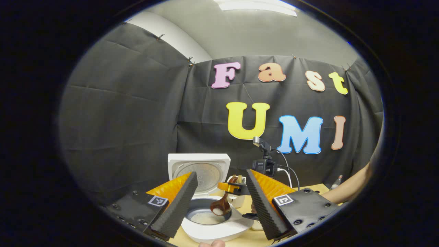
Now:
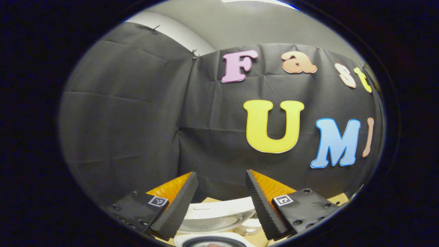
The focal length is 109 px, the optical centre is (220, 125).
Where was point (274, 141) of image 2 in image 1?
[247, 131]
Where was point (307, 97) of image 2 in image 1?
[274, 100]
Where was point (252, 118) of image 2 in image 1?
[232, 115]
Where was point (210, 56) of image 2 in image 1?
[204, 64]
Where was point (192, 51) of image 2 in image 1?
[189, 58]
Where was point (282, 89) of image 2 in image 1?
[255, 94]
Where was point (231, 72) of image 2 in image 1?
[219, 80]
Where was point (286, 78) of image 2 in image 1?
[260, 85]
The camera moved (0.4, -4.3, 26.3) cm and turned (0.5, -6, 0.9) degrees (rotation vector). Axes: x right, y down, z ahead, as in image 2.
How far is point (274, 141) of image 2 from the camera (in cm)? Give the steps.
In image 1: (247, 131)
Lens distortion: too large to triangulate
Depth by eye ≈ 52.5 cm
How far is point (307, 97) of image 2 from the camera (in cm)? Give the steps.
In image 1: (274, 100)
Lens distortion: too large to triangulate
Depth by eye ≈ 46.7 cm
